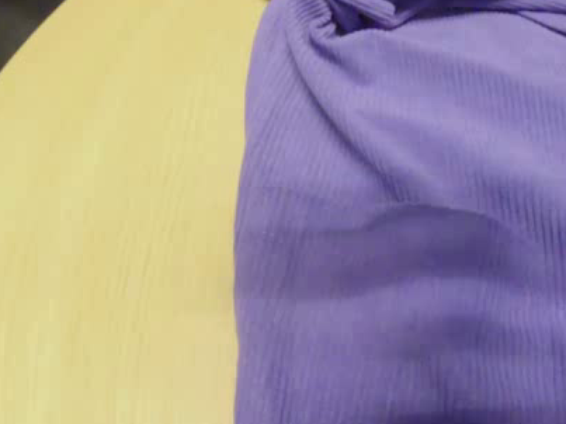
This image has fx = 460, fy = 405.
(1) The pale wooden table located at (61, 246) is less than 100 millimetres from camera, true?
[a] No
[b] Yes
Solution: a
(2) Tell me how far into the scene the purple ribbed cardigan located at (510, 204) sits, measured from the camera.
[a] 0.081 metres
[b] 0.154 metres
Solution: b
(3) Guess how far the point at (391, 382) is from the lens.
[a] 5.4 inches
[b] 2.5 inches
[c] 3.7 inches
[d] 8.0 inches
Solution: a
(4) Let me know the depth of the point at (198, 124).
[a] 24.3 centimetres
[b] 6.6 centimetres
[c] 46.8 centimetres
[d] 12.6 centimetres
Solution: a
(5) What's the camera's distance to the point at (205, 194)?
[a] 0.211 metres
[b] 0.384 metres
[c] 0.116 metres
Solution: a
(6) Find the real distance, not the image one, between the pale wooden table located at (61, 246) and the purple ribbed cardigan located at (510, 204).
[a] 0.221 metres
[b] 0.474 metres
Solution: a
